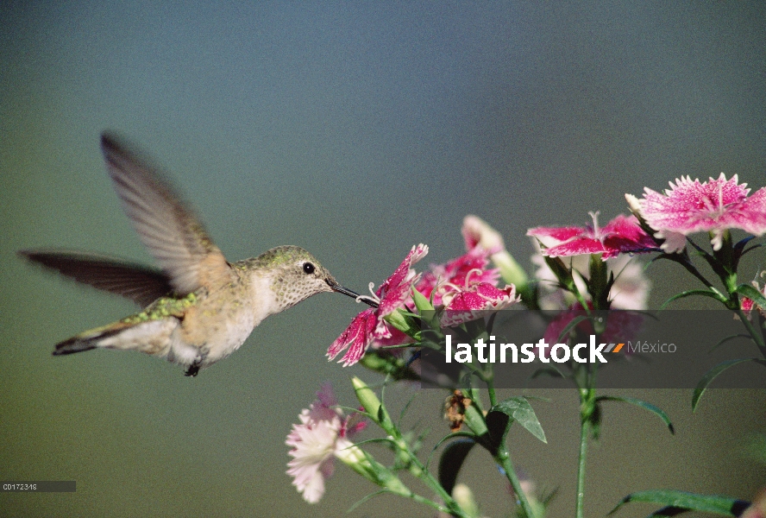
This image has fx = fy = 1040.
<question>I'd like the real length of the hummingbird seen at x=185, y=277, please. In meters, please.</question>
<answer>About 0.094m, I think.</answer>
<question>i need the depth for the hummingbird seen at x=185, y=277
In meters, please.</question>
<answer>Approximately 0.274m.</answer>
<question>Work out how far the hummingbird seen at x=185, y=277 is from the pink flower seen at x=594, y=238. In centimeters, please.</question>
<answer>Straight line: 10.9cm.</answer>
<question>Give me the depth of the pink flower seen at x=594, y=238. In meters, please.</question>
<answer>It's 0.229m away.</answer>
